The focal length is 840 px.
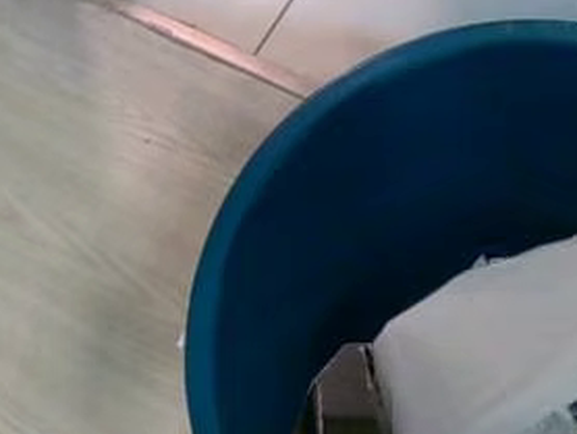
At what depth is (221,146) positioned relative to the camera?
2.459 ft

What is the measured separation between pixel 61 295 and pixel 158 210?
111 mm

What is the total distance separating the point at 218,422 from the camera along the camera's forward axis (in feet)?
1.17

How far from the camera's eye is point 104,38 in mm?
820

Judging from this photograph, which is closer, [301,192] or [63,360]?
[301,192]

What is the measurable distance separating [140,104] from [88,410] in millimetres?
279

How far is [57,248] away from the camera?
750 millimetres

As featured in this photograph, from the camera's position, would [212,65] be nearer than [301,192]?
No

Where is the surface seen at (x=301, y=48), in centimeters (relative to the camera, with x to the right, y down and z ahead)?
(1.3, -15.1, 77.6)

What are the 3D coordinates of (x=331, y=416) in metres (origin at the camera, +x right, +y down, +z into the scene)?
(0.004, 0.019, 0.081)

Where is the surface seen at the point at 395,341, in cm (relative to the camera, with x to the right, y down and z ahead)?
(1.2, 1.4, 9.2)

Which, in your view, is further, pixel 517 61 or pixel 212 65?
pixel 212 65

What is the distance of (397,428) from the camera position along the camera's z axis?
81mm

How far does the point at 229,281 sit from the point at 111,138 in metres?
0.43

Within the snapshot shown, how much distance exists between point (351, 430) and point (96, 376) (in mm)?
649

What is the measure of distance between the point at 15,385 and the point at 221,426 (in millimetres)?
412

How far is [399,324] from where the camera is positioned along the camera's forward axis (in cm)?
9.5

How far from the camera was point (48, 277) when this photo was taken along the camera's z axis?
74.2 centimetres

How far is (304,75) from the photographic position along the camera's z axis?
763mm

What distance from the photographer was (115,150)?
77.3 centimetres

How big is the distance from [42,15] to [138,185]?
22.1 centimetres
